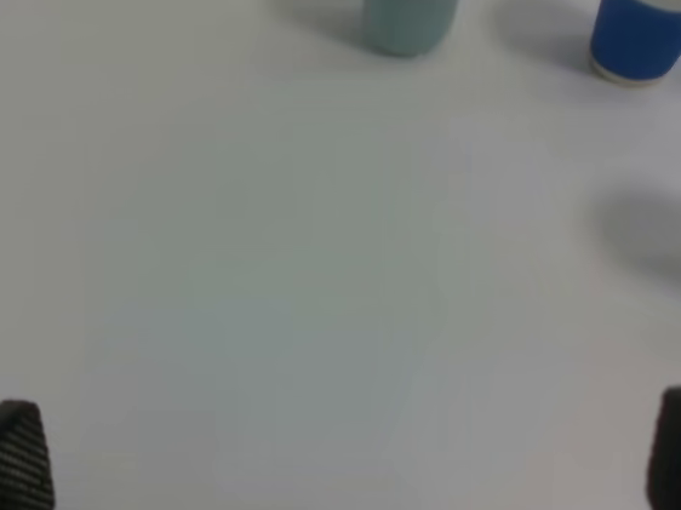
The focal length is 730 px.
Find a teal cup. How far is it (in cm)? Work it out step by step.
Pixel: (405, 15)
Opposite edges: (361, 22), (452, 22)
Span in pixels = 452 − 361 = 91 px
True span ≈ 5.7 cm
Depth = focal length × true span ÷ span in pixels = 730 × 5.7 ÷ 91 = 45.7 cm
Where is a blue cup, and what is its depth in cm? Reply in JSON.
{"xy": [637, 32], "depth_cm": 41.2}
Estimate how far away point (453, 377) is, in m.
0.324
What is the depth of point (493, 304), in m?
0.350
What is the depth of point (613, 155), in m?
0.413
